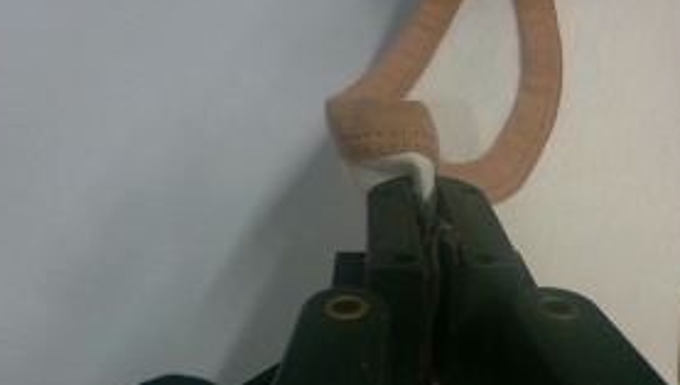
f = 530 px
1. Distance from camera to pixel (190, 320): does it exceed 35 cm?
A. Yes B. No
B
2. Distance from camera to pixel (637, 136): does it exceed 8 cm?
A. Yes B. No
A
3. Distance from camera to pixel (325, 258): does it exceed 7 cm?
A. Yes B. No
A
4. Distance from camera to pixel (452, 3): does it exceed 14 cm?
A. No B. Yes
B
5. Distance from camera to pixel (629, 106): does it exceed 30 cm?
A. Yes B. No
B
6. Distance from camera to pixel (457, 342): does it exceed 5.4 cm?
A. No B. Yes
B
